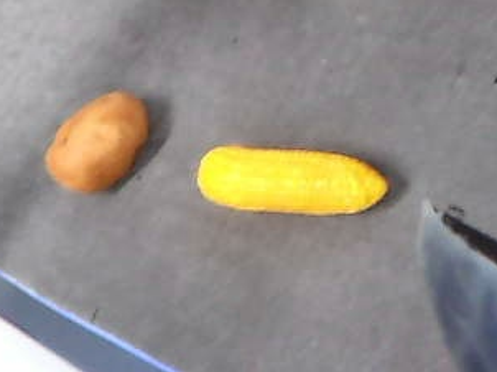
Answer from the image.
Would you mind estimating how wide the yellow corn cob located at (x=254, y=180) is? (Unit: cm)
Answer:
Around 3.9 cm.
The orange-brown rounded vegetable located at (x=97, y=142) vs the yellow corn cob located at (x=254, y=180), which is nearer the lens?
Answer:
The yellow corn cob.
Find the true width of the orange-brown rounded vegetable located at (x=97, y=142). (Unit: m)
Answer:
Around 0.062 m.
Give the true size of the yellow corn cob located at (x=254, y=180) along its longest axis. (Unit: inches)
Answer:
Around 5.0 in.
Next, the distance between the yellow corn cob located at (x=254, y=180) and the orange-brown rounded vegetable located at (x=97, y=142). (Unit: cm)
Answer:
Around 14.2 cm.
